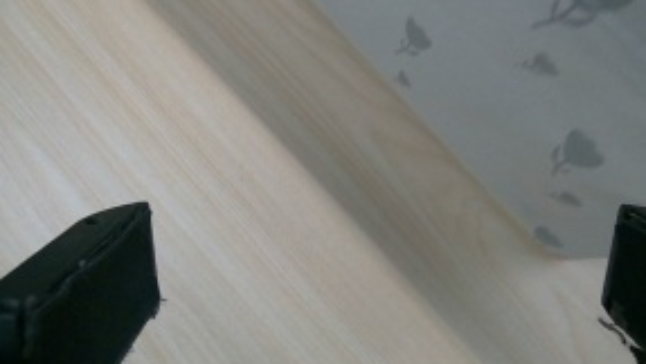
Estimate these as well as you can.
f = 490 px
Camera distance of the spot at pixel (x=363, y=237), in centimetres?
Depth: 31.2 centimetres.
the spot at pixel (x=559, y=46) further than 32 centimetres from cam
No.
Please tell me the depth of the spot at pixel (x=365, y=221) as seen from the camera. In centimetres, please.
Its depth is about 31.4 centimetres.
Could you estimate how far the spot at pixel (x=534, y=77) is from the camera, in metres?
0.195 metres from the camera.
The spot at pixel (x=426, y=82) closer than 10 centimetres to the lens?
No.
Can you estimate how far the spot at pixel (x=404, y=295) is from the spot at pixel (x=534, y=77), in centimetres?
Best guess: 16.2 centimetres.
